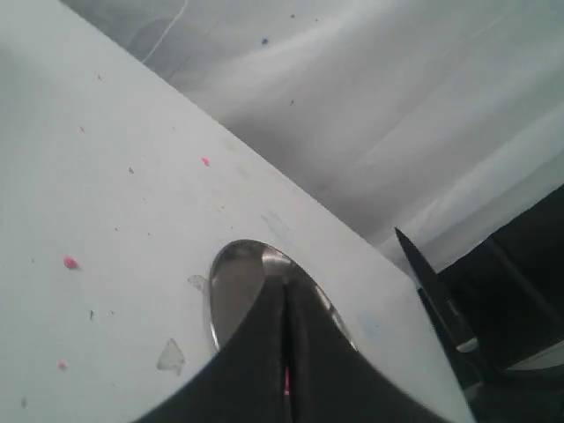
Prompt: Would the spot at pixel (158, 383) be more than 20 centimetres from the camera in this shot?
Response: yes

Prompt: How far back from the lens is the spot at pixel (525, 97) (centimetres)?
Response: 86.7 centimetres

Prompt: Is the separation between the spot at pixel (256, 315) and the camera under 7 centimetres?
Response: no

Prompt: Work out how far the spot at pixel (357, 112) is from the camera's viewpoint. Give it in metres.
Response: 0.838 metres

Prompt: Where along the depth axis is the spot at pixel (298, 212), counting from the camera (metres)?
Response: 0.804 metres

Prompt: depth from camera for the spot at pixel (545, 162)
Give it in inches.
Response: 38.1 inches

